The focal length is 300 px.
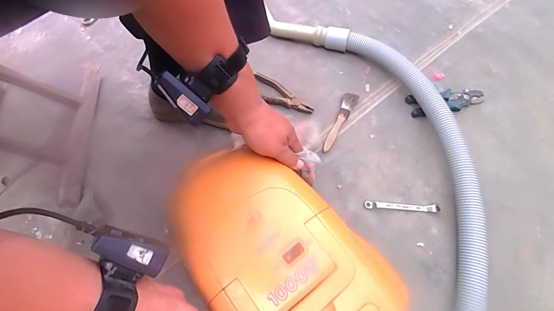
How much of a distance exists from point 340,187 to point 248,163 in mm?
226

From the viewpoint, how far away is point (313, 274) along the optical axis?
1.138 feet

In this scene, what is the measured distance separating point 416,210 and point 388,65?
31.1 cm

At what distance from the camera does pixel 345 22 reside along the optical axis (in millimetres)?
786

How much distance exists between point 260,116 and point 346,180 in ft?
0.90

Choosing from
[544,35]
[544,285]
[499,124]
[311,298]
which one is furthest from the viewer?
[544,35]

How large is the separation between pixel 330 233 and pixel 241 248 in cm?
11.1

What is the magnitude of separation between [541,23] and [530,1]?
0.263ft

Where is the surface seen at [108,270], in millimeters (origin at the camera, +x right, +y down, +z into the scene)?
(-161, 110, 291)

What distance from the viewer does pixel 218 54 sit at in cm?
33.8

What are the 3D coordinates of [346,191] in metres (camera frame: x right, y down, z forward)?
(0.134, 0.068, 0.583)

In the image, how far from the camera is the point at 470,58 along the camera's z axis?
70.1 cm

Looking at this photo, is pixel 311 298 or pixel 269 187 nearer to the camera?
pixel 311 298

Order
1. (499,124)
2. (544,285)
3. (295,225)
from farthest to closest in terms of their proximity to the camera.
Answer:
1. (499,124)
2. (544,285)
3. (295,225)

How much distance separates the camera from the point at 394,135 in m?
0.63

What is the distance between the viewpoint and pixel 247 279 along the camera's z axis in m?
0.35

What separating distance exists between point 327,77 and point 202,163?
1.218 feet

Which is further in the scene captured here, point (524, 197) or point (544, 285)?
point (524, 197)

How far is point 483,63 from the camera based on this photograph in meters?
0.70

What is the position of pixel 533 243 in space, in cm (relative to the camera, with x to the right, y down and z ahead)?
(44.9, 15.4, 53.3)

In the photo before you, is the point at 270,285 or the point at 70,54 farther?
the point at 70,54

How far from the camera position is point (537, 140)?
0.62 metres

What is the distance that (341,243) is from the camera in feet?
1.23
